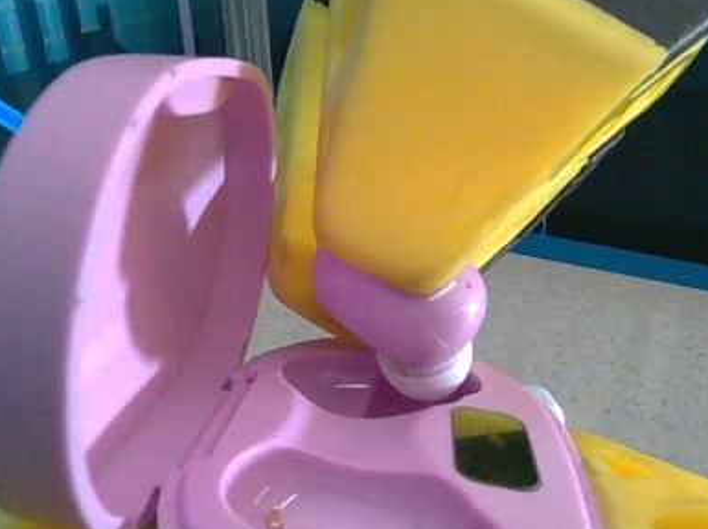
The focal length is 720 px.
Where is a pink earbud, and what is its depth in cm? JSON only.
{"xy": [412, 316], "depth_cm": 7.7}
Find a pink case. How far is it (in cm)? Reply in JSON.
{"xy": [376, 528], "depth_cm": 6.7}
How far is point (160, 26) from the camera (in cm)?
74.4
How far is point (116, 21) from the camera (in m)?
0.691
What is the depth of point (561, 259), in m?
0.731
